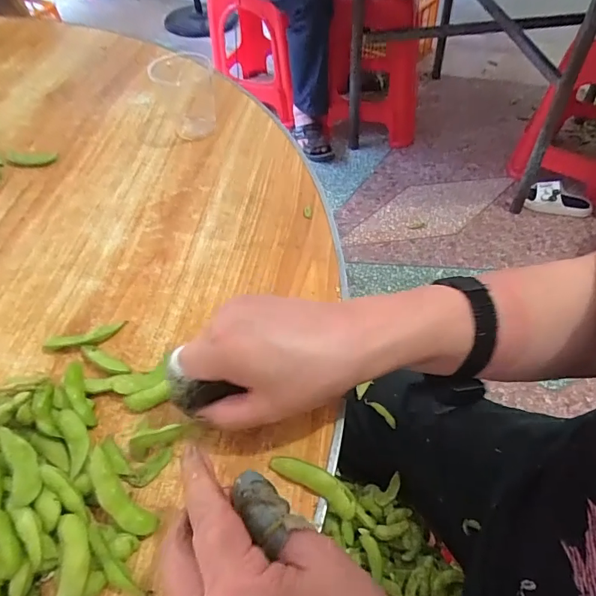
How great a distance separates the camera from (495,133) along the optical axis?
1698 mm

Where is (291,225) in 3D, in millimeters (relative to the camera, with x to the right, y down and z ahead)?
(-5, -65, 420)

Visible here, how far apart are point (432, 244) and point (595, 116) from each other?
90.0 cm

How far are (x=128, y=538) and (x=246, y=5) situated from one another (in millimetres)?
1564

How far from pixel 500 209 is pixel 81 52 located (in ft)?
4.069

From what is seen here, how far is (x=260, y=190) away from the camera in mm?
454

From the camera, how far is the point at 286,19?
139.3 centimetres

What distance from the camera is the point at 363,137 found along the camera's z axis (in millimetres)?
1653

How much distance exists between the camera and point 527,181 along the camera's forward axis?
1361mm

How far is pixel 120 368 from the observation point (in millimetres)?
325

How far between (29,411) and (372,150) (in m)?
1.546

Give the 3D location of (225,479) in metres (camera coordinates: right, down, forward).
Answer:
(-0.045, 0.115, 0.278)

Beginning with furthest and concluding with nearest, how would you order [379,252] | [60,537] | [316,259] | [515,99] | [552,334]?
[515,99], [379,252], [316,259], [552,334], [60,537]

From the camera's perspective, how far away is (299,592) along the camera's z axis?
0.169m

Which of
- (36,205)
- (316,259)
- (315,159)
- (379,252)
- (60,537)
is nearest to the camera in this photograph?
(60,537)

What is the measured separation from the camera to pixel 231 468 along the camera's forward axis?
0.927ft

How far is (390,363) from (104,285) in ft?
0.831

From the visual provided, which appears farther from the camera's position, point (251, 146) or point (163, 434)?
point (251, 146)

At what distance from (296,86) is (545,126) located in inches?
32.30

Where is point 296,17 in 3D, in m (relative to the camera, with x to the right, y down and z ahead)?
(0.002, -0.806, 1.366)

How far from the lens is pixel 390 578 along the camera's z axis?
1.349 feet

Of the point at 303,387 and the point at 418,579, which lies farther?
the point at 418,579

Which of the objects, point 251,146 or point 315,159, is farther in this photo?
point 315,159
